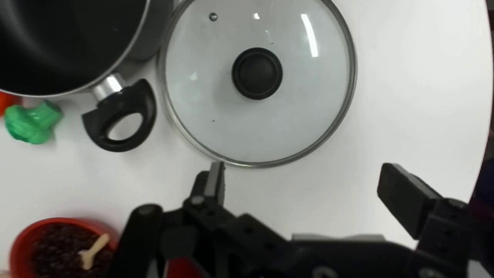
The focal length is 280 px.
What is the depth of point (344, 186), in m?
0.390
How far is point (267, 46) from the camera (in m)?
0.355
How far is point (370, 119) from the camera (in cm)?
36.8
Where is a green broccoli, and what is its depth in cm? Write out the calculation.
Location: (29, 122)
Edge pixels: (32, 108), (36, 144)
Size in pixels = sqrt((36 - 32)^2 + (144 - 108)^2) = 36 px
Actual size ≈ 4.6 cm
Distance from the camera = focal length * actual size / size in pixels = 280 * 4.6 / 36 = 35.8 cm
